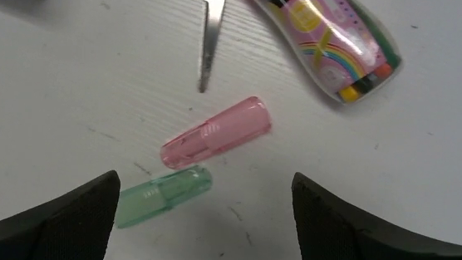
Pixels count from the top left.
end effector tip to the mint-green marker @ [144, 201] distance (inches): 4
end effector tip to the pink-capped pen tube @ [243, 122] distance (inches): 4
